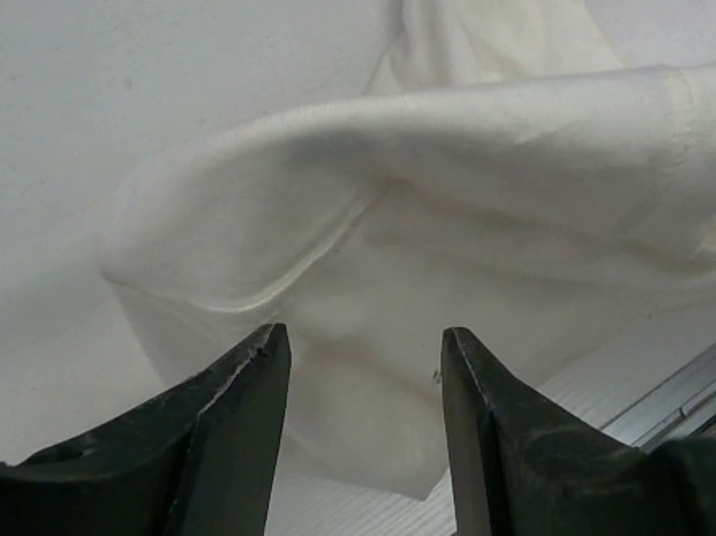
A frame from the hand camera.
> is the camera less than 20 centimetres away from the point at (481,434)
yes
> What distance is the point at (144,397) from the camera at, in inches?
14.8 inches
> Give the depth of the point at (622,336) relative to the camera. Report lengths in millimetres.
427 millimetres
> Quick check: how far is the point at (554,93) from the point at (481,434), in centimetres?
7.3 centimetres
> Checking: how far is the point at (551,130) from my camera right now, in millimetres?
125 millimetres
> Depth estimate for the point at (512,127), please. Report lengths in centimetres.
12.3 centimetres
